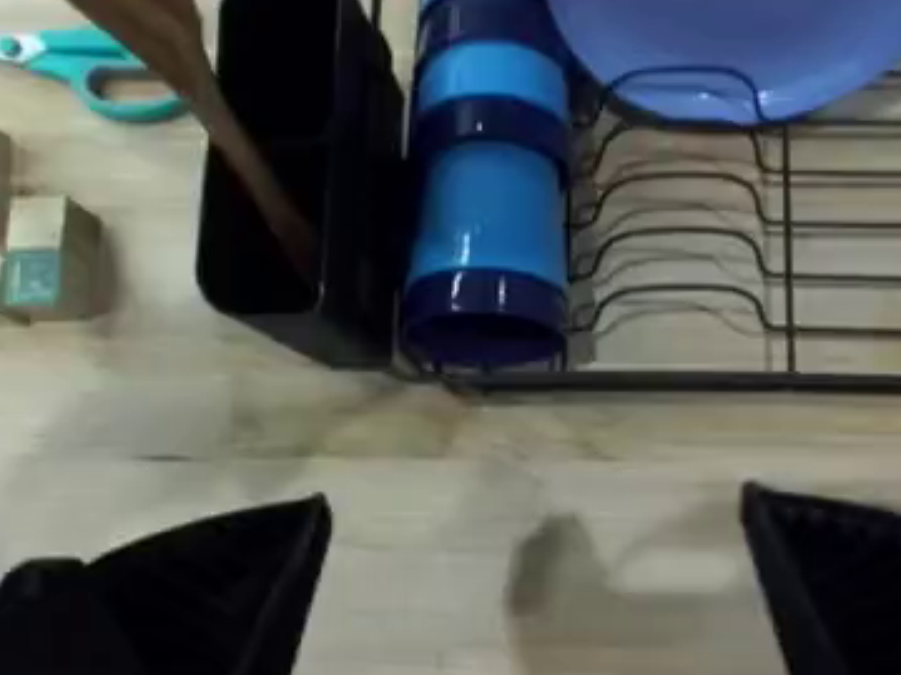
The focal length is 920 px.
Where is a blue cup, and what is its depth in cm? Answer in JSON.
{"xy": [488, 299], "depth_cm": 37.7}
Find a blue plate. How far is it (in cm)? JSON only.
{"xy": [739, 56], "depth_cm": 44.1}
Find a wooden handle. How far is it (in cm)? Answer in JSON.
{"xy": [169, 43], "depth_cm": 32.9}
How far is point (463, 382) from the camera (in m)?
0.447
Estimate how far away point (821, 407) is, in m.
0.448
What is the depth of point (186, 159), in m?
0.511
